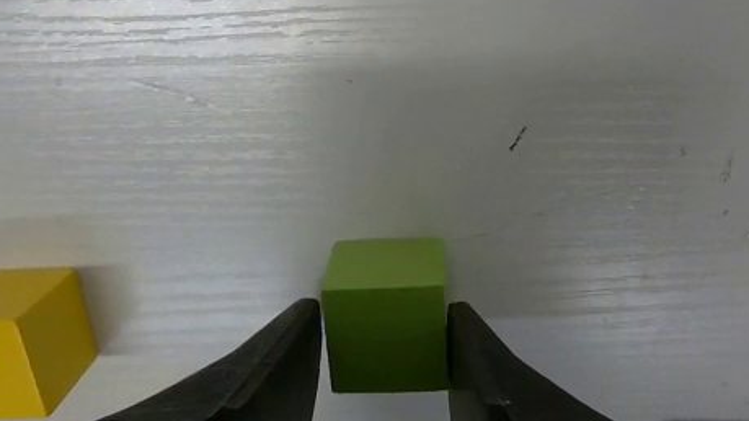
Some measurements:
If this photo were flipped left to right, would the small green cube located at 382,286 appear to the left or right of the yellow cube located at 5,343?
left
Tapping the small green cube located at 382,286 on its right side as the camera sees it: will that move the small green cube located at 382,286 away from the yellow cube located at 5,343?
no
